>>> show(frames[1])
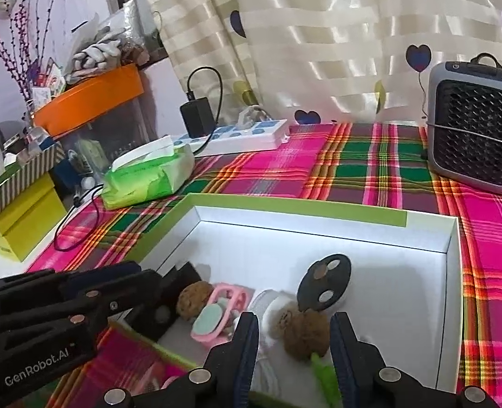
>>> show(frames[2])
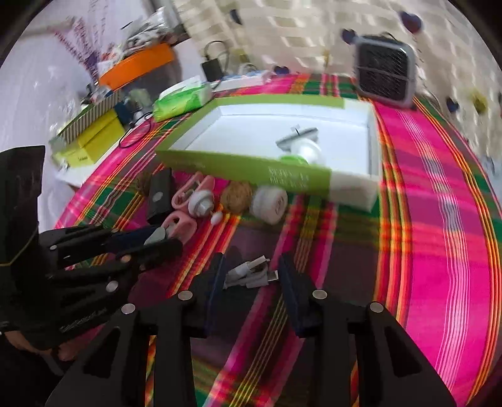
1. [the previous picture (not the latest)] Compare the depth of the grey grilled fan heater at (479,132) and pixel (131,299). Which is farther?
the grey grilled fan heater at (479,132)
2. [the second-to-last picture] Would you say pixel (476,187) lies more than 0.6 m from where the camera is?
nope
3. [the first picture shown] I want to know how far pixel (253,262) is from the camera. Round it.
approximately 0.23 m
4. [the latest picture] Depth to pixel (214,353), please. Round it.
approximately 0.10 m
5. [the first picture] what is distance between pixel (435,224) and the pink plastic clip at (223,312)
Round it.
approximately 0.16 m
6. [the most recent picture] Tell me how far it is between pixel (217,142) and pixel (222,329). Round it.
approximately 0.22 m
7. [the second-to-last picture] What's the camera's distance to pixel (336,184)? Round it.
approximately 0.30 m
